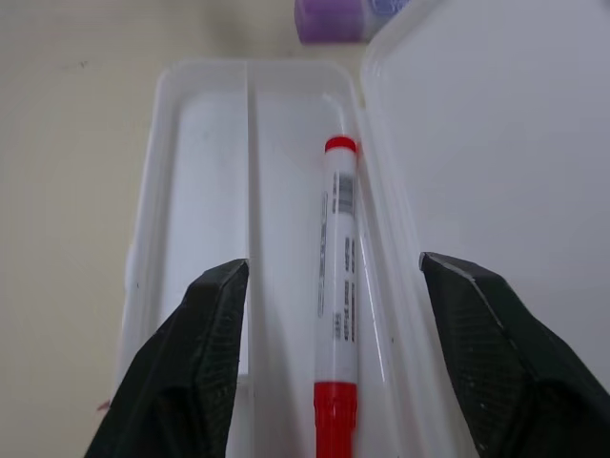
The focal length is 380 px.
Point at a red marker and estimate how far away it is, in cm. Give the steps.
Location: (338, 285)
Edge pixels: (319, 296), (357, 296)
Apparent size = 357 − 319 = 38 px
Real size ≈ 1.4 cm
Depth = focal length × real size / apparent size = 380 × 1.4 / 38 = 14.0 cm
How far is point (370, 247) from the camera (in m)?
0.14
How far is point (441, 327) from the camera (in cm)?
9.2
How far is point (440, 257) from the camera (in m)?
0.10
